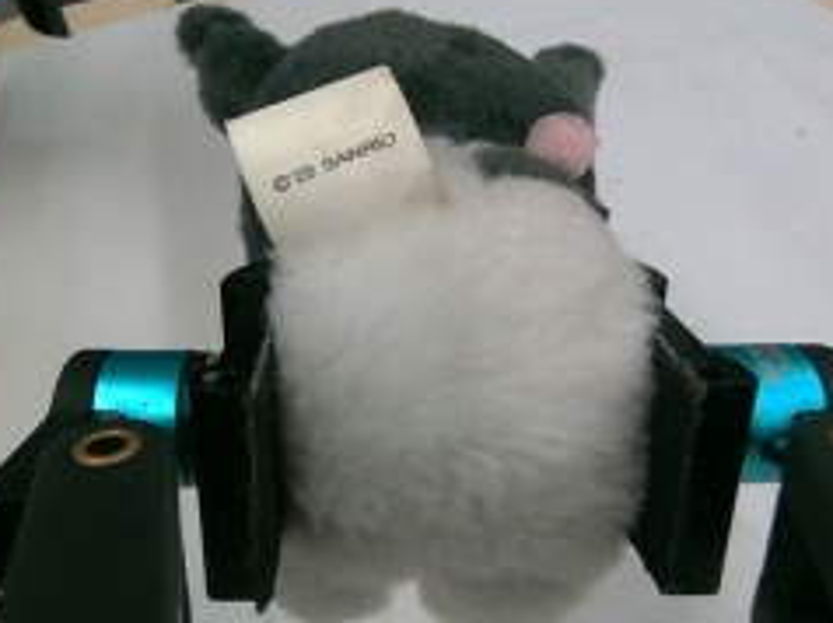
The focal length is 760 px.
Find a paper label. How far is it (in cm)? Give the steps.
Pixel: (337, 162)
Edge pixels: (309, 94), (357, 225)
Apparent size = sqrt((357 - 309)^2 + (225 - 94)^2) = 140 px
Physical size ≈ 1.6 cm
Distance = focal length * physical size / apparent size = 760 * 1.6 / 140 = 8.7 cm
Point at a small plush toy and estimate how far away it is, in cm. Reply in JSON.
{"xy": [439, 341], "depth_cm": 8.2}
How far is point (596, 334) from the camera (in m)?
0.083
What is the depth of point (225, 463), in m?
0.075
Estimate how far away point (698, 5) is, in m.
0.471
